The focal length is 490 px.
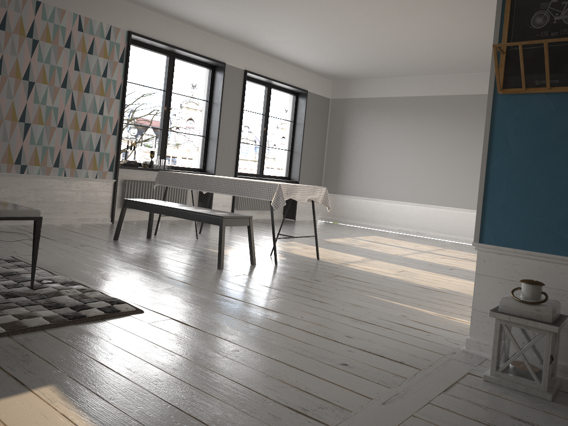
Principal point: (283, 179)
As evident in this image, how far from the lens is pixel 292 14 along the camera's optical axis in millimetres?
6466

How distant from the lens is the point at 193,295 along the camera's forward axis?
10.8ft

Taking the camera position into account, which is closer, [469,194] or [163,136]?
[163,136]

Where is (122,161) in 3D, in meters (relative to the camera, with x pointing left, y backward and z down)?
(2.26, -6.87, -0.25)

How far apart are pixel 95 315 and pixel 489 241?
215 cm

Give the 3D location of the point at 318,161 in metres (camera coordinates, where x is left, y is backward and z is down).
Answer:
(-0.72, -10.37, -0.38)

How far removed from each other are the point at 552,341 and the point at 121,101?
591 centimetres

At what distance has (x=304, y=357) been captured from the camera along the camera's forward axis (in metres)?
2.35

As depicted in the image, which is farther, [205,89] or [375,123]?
[375,123]

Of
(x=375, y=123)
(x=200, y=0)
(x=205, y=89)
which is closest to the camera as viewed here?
(x=200, y=0)

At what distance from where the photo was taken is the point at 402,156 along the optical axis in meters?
9.44

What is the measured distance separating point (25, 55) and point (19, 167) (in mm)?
1290

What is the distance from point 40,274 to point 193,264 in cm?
130

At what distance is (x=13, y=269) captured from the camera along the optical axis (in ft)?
11.4

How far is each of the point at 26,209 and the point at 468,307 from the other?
10.4ft

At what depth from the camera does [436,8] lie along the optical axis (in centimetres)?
576

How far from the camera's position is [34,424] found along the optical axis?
60.8 inches

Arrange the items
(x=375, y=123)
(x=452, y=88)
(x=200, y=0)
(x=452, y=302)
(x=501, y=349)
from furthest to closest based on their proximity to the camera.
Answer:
(x=375, y=123) > (x=452, y=88) > (x=200, y=0) > (x=452, y=302) > (x=501, y=349)

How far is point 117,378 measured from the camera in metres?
1.93

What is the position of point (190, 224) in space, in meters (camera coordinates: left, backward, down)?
(1.40, -7.38, 0.68)

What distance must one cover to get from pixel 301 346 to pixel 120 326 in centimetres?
94

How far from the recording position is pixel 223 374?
2065 mm

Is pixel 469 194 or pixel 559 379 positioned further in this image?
pixel 469 194
